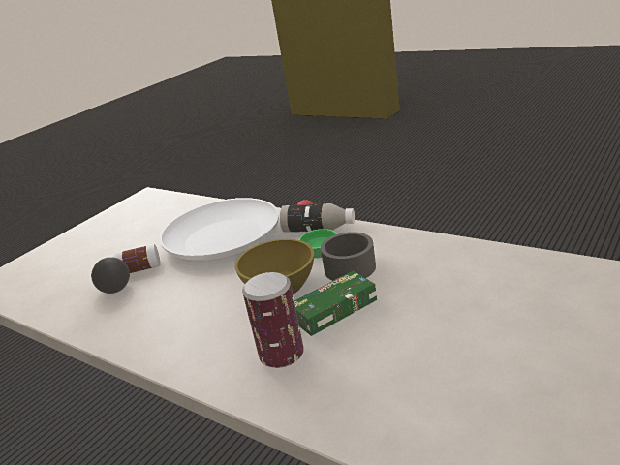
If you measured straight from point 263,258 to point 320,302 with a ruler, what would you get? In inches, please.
7.5
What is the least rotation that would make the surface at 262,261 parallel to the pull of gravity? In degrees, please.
28
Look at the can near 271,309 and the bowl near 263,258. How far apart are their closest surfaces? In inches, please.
3.3
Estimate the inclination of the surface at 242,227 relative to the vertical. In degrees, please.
90
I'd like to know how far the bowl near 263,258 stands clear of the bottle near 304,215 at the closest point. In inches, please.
4.3
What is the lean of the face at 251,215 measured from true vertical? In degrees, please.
67
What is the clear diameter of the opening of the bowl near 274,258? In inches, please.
5.0
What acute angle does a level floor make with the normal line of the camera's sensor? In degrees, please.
27
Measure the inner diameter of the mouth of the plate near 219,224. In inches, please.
9.3
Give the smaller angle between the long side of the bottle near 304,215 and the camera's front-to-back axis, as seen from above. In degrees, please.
73
